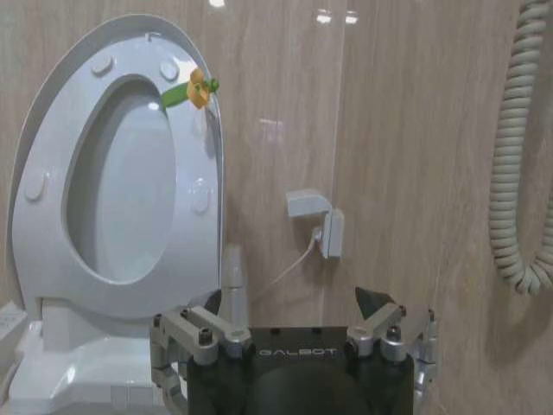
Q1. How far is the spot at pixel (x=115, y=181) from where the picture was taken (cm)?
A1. 56.7 cm

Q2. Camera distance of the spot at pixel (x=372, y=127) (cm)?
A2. 59.5 cm

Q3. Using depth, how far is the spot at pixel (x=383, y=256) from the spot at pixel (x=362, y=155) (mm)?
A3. 207 mm

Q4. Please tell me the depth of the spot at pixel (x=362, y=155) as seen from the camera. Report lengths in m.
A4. 0.640 m

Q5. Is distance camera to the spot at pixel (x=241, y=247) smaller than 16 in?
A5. No

